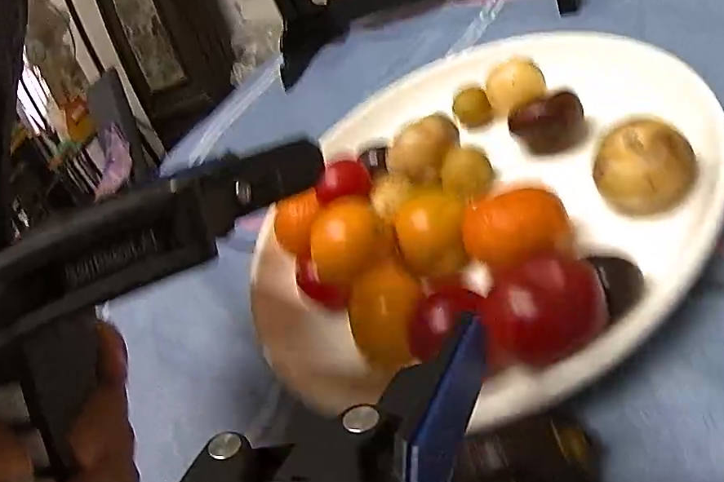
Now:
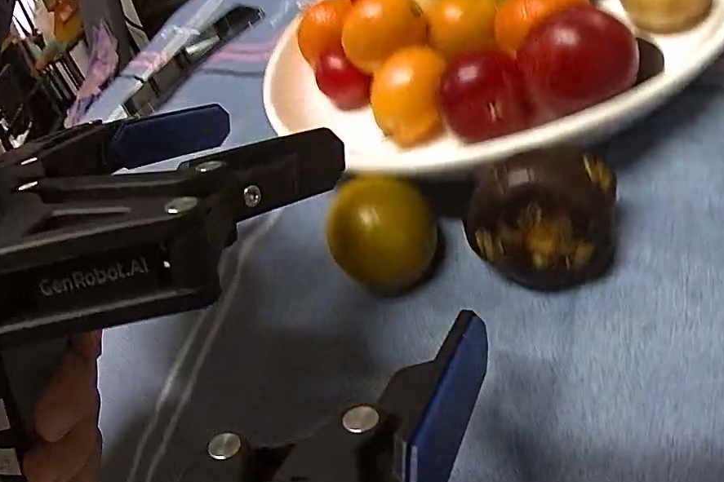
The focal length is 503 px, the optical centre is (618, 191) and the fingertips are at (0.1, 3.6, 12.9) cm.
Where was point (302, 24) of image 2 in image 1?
[278, 216]
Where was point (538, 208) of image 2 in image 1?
out of view
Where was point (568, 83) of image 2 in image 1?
[533, 346]
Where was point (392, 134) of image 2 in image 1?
[374, 359]
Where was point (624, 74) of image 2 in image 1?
[592, 325]
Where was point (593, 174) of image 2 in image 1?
[567, 443]
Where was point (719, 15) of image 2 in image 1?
[705, 189]
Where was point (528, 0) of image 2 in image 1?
[492, 209]
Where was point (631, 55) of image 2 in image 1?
[597, 305]
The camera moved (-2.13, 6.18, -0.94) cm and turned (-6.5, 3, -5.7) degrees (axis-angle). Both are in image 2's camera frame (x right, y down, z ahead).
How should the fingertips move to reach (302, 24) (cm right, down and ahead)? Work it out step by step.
Match in image 1: (278, 216)
Lens distortion: too large to triangulate
Estimated depth ≈ 22.1 cm
Right of the camera ≈ -17.0 cm
Down from the camera ≈ -9.1 cm
From the fingertips = (right, down, depth) − fingertips = (-17.0, -9.1, 22.1) − (0.1, 3.6, 12.9) = (-17.1, -12.7, 9.2) cm
Would closing now pinch that exact spot? no
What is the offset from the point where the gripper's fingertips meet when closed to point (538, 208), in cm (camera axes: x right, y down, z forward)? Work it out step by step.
Match in image 1: out of view, so can't triangulate
Estimated depth ≈ 14.3 cm
Right of the camera = (x − centre x) × depth / focal length = (538 − 618) × 14.3 / 503 = -2.3 cm
Down from the camera = (y − centre y) × depth / focal length = (208 − 191) × 14.3 / 503 = 0.5 cm
From the fingertips = (right, down, depth) − fingertips = (-2.3, 0.5, 14.3) − (0.1, 3.6, 12.9) = (-2.4, -3.1, 1.4) cm
Would closing now pinch that exact spot? no
